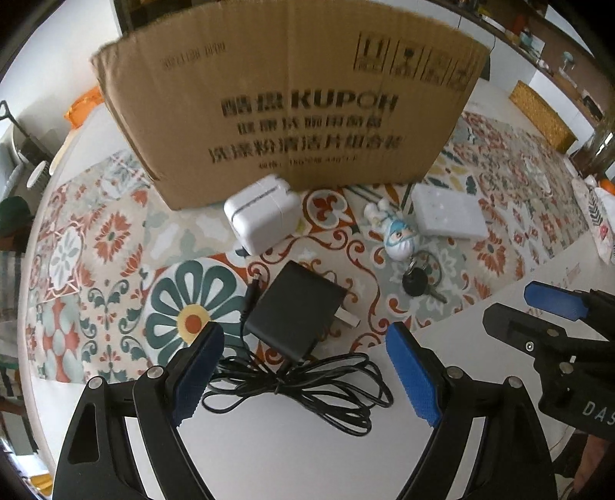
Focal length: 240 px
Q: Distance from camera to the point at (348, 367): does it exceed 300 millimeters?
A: No.
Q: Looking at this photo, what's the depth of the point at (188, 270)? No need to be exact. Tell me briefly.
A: Estimated at 165 millimeters.
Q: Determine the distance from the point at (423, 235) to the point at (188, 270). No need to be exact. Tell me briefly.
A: Close to 193 millimeters.
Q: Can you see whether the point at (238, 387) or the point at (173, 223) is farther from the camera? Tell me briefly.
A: Farther: the point at (173, 223)
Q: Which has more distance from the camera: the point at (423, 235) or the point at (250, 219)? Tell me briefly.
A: Farther: the point at (423, 235)
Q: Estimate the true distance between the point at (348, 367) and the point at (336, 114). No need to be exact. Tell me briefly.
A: Best guess: 148 millimeters.
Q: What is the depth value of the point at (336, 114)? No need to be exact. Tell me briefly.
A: Its depth is about 120 millimeters.
